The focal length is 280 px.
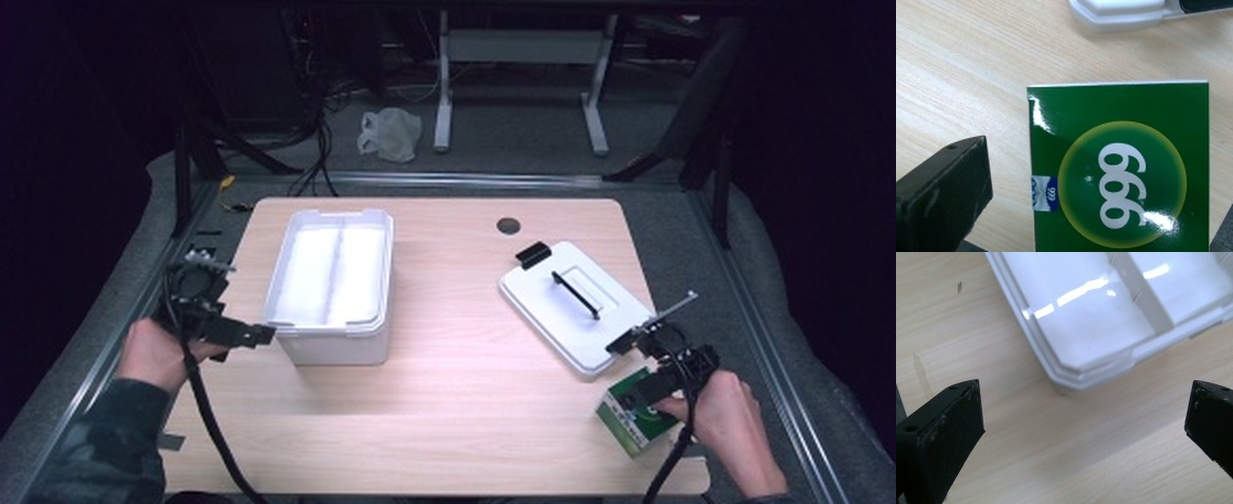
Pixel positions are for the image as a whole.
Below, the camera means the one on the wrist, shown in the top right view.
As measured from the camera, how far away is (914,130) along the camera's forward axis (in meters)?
0.204

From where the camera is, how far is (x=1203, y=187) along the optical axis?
0.361ft

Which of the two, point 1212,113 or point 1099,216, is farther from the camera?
point 1212,113

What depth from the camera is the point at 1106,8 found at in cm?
15.9

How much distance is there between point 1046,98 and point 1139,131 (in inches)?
1.56

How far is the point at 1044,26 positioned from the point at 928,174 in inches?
5.67

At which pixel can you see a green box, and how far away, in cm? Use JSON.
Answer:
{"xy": [1119, 178], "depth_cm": 11.3}

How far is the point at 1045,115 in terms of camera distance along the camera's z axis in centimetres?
11.5

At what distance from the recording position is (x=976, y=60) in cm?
19.6

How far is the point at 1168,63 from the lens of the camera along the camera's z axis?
18.1 cm

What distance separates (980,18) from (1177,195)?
166 mm

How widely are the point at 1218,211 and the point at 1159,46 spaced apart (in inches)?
4.80

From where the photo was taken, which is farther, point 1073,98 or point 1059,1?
point 1059,1

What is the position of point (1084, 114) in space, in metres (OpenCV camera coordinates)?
(0.009, -0.005, 0.113)

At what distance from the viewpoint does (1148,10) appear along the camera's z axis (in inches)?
6.32

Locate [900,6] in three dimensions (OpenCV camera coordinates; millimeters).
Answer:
(-108, -80, 200)

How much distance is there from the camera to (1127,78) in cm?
18.5
